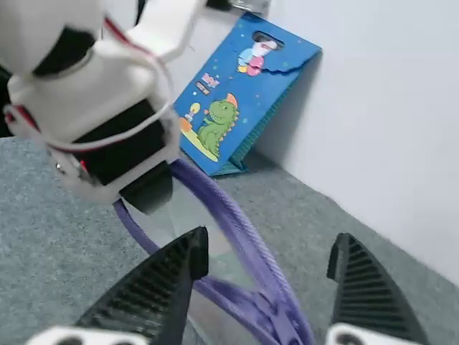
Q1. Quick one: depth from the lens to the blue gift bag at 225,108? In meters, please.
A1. 0.540 meters

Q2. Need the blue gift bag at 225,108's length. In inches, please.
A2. 10.2 inches

